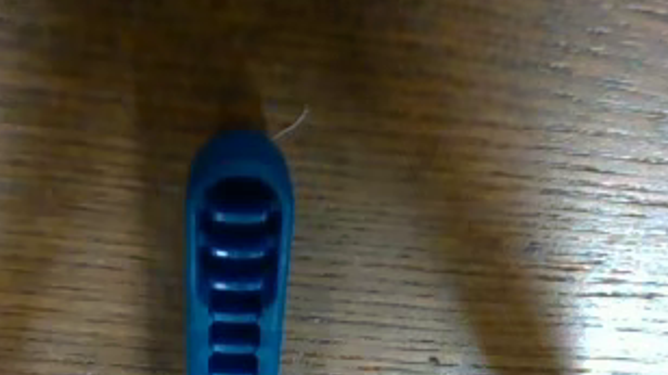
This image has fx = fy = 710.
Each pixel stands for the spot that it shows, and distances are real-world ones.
The spot at 413,328 lies at a distance from the spot at 476,31 of about 1.5 inches.
From where the picture was taken, the spot at 413,328 is about 3.6 inches away.
The distance from the camera to the spot at 476,31 is 2.9 inches.
The depth of the spot at 122,187 is 3.0 inches.
Looking through the camera, the spot at 311,352 is about 3.6 inches away.
From where the picture was taken, the spot at 3,96 is about 2.8 inches away.
